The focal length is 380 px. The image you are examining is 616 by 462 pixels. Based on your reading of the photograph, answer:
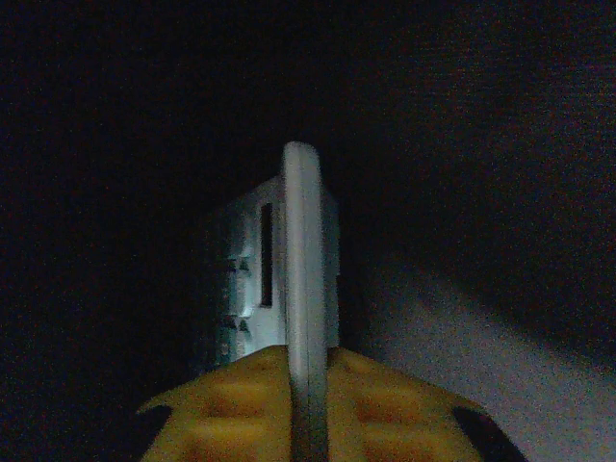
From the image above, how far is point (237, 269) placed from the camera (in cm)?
12.9

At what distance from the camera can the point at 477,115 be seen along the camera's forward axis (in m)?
0.126

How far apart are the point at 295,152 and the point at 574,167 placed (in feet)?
0.272

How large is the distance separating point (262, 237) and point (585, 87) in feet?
0.326

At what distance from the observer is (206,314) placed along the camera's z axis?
14.9cm

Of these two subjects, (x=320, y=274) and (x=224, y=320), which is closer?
(x=320, y=274)

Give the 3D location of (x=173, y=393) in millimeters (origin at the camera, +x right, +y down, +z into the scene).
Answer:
(-24, 30, 69)

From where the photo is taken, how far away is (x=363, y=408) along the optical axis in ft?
0.220

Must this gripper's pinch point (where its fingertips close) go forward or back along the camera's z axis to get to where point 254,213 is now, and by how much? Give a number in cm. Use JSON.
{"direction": "forward", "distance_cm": 2.6}

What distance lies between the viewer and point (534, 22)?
10.8 cm

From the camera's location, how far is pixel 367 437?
5.6 centimetres

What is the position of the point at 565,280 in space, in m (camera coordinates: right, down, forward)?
(0.080, 0.016, 0.115)

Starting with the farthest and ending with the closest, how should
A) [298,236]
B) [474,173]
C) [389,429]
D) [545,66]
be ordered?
[474,173] > [545,66] > [298,236] > [389,429]

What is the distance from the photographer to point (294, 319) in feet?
0.264

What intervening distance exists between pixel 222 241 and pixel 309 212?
0.219 feet

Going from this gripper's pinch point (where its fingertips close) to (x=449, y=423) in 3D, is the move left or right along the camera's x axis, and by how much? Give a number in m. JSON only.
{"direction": "right", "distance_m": 0.021}

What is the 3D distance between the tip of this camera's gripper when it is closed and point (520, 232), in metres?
0.082

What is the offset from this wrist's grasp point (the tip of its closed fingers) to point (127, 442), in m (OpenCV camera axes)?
(-0.028, -0.003, -0.039)

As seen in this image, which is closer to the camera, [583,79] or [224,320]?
[583,79]

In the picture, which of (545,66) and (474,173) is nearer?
(545,66)

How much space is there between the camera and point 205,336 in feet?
0.484

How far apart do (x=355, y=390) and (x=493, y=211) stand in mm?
88

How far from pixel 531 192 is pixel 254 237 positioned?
8.8 cm

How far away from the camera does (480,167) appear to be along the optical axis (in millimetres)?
129

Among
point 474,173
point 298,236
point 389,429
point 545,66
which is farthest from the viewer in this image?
point 474,173

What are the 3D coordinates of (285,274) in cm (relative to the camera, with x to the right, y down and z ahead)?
(-0.4, 1.0, 8.5)

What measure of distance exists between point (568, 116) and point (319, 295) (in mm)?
89
